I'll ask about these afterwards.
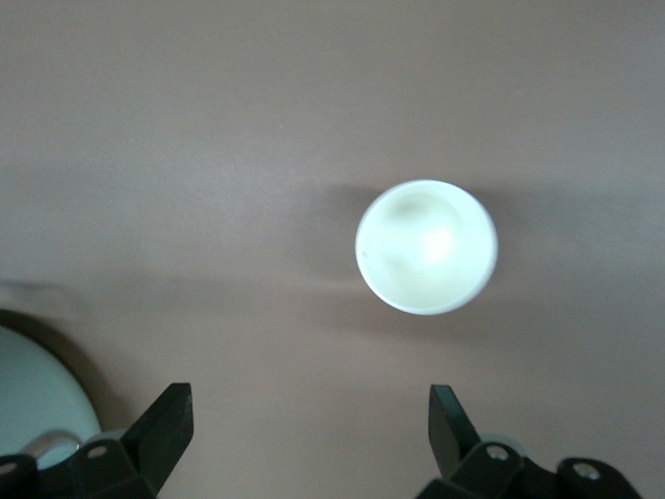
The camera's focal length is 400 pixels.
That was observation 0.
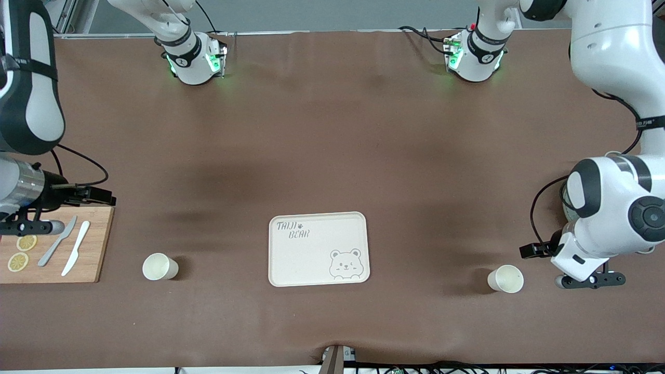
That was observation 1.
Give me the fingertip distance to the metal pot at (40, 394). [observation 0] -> 25.6 cm
